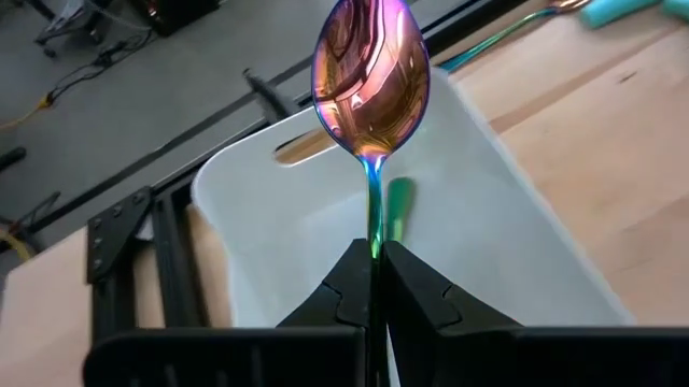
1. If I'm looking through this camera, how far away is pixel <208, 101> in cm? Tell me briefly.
About 187.5 cm.
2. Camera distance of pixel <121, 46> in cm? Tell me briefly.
252.4 cm or so.
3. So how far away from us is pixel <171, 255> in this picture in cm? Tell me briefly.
About 25.2 cm.
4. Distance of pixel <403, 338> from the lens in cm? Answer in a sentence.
I'd estimate 7.8 cm.
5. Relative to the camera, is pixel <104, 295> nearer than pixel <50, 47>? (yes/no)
Yes.
